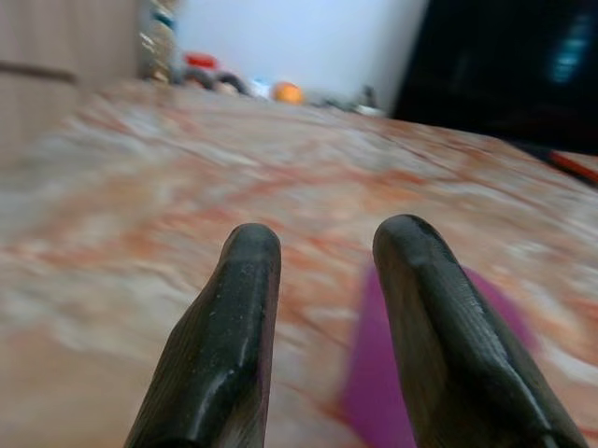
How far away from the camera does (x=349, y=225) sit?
0.394 meters

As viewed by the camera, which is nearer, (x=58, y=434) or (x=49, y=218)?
(x=58, y=434)

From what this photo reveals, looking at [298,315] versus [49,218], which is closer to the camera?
[298,315]

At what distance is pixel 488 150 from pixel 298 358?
76.3 cm

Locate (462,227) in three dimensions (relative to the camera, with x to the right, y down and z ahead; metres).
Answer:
(0.190, 0.002, 0.439)

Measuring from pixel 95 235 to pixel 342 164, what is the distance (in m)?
0.350

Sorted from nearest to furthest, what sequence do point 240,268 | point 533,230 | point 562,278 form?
point 240,268 < point 562,278 < point 533,230

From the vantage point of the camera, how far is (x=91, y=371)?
20.2cm

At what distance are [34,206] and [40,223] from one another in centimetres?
2.9

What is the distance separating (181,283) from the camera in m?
0.273

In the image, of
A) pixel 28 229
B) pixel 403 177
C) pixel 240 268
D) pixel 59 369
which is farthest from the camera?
pixel 403 177

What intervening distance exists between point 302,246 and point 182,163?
0.661 feet

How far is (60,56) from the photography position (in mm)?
771

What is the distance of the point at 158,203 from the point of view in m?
0.364

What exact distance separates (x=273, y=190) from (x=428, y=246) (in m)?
0.355

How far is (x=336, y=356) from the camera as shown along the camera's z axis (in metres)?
0.239

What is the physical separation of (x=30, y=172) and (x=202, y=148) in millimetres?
195

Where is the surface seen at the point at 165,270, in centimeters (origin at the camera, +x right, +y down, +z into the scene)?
(-9.7, 3.3, 28.2)

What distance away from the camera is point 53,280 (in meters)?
0.253

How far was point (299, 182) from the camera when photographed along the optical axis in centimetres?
46.7

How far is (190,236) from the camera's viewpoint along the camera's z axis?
325 mm

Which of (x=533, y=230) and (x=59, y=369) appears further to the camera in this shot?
(x=533, y=230)

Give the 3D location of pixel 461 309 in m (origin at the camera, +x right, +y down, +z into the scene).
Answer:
(0.027, 0.014, 0.063)
